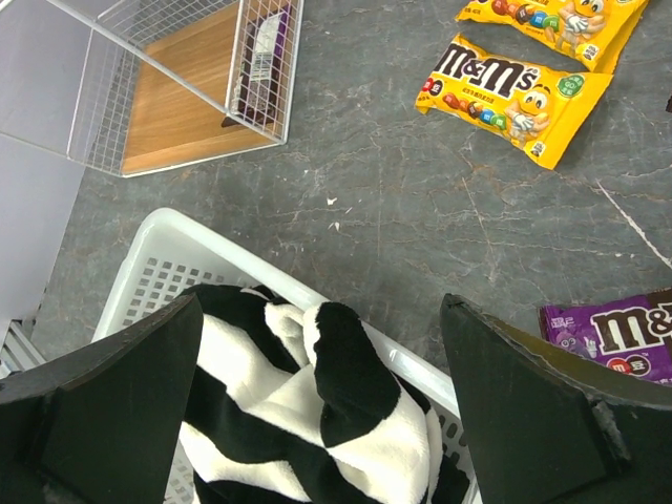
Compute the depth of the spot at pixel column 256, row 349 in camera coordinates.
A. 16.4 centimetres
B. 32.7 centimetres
B
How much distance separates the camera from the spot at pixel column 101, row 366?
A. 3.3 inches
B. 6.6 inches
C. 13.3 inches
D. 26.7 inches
A
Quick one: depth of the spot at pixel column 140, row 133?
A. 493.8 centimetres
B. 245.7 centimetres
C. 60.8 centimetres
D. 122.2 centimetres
C
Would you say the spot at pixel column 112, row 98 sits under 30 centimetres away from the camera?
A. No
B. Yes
A
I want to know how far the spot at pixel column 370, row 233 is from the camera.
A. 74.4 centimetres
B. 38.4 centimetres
B
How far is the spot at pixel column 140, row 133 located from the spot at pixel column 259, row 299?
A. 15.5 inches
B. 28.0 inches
A
